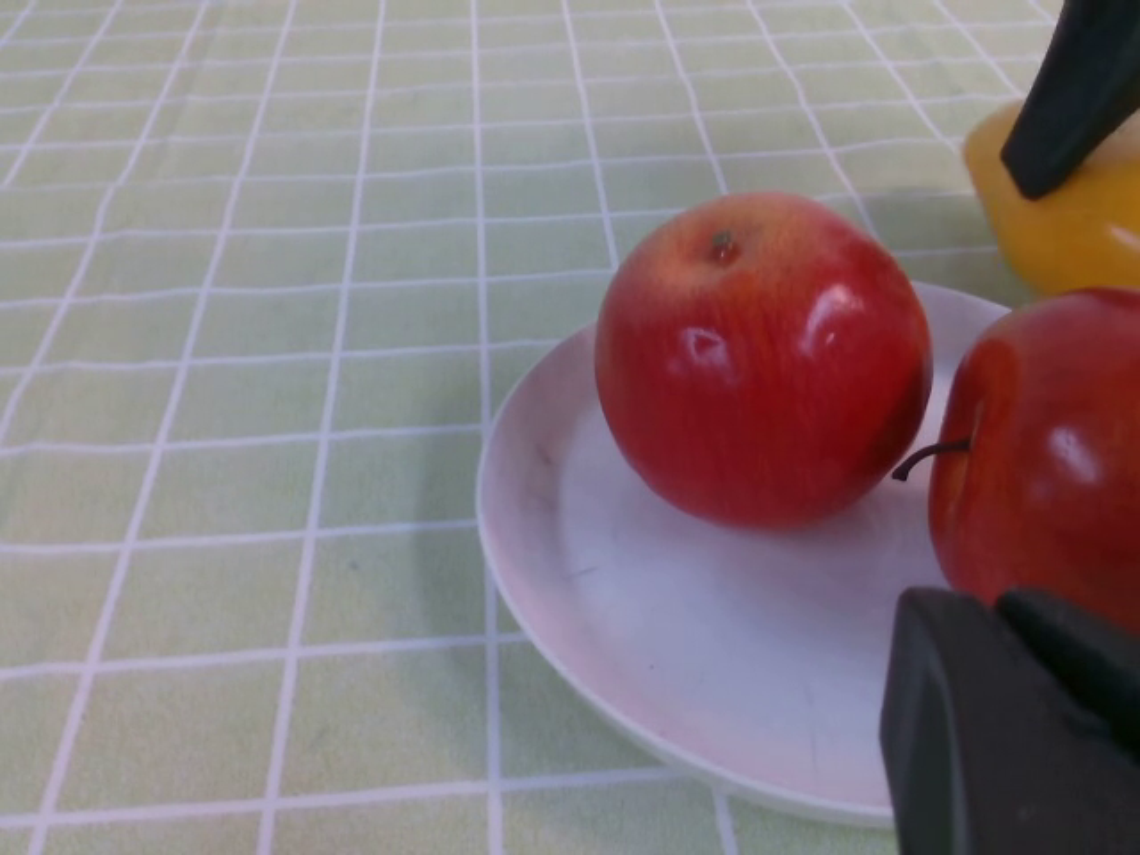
After exchanging the two side halves of this picture, would the left half contain the apple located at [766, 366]?
A) yes
B) no
Answer: A) yes
To move the apple to the centre of the picture, should it be slid right or left?
A) right
B) left
Answer: B) left
